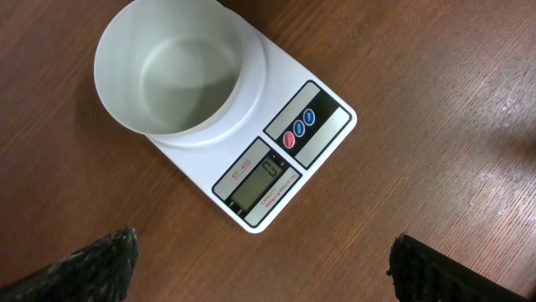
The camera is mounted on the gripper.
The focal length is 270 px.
Is the gripper to the left of the scale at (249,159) in the image?
[1] Yes
[2] No
Answer: 2
Camera distance of the scale?
[1] 35.9 centimeters
[2] 25.5 centimeters
Answer: 2
